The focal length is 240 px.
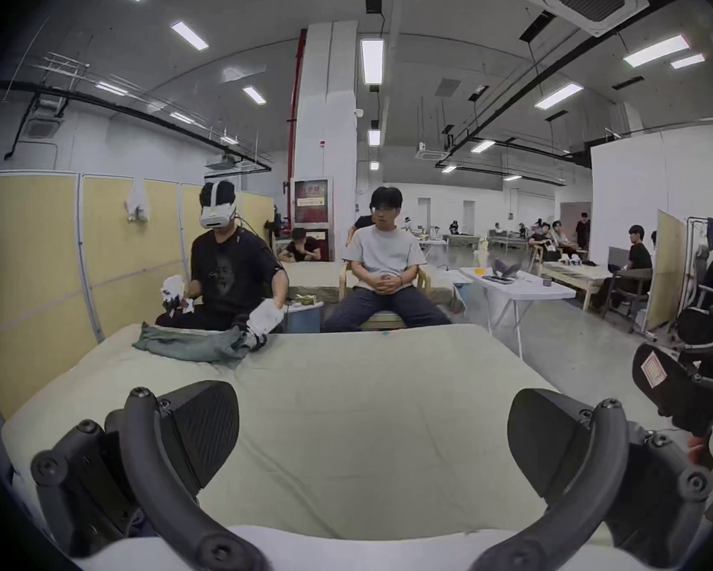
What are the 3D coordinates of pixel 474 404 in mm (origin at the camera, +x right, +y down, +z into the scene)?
(334, 348, 585)

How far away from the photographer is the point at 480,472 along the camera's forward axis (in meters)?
0.37

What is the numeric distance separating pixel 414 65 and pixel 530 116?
4.64 metres

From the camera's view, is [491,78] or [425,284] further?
[491,78]

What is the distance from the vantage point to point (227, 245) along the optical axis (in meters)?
1.19

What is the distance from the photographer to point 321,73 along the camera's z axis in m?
3.23

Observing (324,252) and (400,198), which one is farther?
(324,252)

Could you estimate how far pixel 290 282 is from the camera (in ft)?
6.73

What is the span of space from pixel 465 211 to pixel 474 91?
4.70 m

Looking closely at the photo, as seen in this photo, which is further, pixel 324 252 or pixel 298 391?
pixel 324 252

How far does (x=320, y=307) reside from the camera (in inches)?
74.94

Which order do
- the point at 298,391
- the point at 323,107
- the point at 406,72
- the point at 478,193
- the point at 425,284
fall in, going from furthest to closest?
the point at 478,193 > the point at 406,72 > the point at 323,107 > the point at 425,284 > the point at 298,391

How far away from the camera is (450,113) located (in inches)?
263.22

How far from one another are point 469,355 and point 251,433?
79.1 cm

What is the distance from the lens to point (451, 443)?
46.8 cm

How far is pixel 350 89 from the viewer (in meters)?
3.34

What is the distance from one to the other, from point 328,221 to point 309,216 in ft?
1.06

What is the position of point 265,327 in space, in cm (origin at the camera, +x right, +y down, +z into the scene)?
(-36.0, 16.6, 90.0)

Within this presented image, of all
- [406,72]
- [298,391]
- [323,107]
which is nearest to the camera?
[298,391]

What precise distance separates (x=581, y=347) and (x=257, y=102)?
925.5 cm

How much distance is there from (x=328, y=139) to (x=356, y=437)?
167.07 inches

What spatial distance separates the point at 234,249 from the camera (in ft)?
3.90

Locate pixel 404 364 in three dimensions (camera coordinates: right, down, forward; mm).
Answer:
(170, 285, 827)
